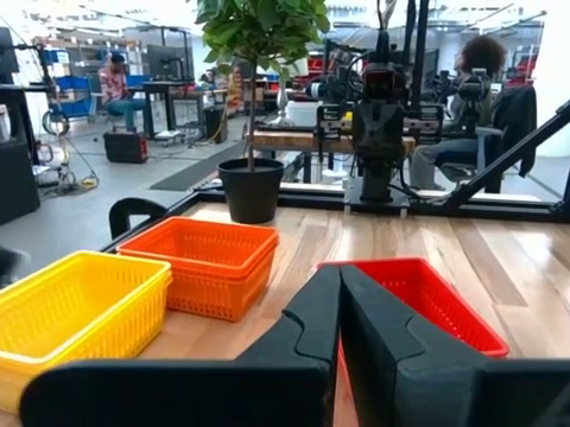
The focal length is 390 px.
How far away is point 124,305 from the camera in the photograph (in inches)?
12.92

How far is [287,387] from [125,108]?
18.132 feet

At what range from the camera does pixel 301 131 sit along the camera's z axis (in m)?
1.888

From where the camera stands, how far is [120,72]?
194.69 inches

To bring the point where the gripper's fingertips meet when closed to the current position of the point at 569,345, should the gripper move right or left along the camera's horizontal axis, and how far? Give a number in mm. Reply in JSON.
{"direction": "right", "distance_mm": 269}

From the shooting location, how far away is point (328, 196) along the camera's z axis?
2.665 feet

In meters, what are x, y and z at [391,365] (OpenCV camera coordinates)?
(0.018, 0.025, 0.062)

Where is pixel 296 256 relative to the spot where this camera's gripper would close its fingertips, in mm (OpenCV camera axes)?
(1, 44, 463)

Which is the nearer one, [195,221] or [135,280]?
[135,280]

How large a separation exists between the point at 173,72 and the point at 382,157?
503.0 centimetres

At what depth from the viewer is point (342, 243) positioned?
2.004ft

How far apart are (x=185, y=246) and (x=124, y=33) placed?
5331 mm

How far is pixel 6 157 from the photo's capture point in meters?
3.032

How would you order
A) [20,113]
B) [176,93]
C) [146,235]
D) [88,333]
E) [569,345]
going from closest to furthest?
[88,333], [569,345], [146,235], [20,113], [176,93]

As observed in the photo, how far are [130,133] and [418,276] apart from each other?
15.402 feet

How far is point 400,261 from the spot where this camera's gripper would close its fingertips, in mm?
315

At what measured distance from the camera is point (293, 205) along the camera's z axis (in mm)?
787

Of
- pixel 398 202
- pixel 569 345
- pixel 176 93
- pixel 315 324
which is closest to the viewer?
pixel 315 324

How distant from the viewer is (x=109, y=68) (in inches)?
190.73

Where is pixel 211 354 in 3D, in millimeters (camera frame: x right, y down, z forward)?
(-69, 135, 372)

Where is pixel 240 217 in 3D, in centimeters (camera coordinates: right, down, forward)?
(-7.8, 0.8, 69.7)

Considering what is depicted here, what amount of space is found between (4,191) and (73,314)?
3.248 metres

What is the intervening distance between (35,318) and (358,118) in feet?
1.618

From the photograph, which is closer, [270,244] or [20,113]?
[270,244]

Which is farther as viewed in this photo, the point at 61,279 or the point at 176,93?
the point at 176,93

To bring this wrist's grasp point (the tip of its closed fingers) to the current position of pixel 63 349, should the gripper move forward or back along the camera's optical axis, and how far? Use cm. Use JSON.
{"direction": "forward", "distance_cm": 16.5}

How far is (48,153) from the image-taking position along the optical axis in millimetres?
3983
